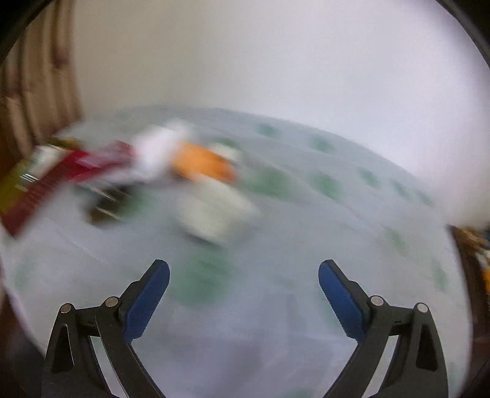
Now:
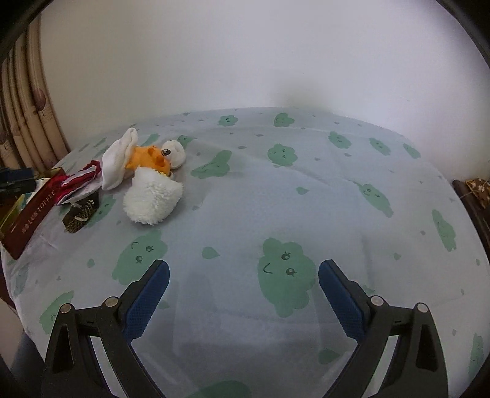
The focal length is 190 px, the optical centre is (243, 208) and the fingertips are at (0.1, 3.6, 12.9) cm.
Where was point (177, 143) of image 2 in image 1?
[236, 152]
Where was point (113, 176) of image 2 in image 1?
[155, 171]
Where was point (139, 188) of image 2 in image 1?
[203, 200]
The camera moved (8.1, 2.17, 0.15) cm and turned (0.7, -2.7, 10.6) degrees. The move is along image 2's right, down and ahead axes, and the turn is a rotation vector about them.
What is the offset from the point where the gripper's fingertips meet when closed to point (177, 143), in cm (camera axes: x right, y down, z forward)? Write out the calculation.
In image 1: (236, 152)
Lens distortion: too large to triangulate
Estimated depth ≈ 25.5 cm
Right of the camera ≈ -9.7 cm
Down from the camera ≈ -9.5 cm
Offset = (right, down, depth) − fingertips = (-9.7, -9.5, 25.5) − (0.1, 3.6, 12.9) = (-9.8, -13.1, 12.6) cm
Is that point where the fingertips would close? no
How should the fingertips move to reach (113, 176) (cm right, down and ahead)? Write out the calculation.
In image 1: (155, 171)
Lens distortion: too large to triangulate
Estimated depth ≈ 22.7 cm
Right of the camera ≈ -19.0 cm
Down from the camera ≈ -4.6 cm
Offset = (right, down, depth) − fingertips = (-19.0, -4.6, 22.7) − (0.1, 3.6, 12.9) = (-19.1, -8.2, 9.8) cm
Is that point where the fingertips would close? no
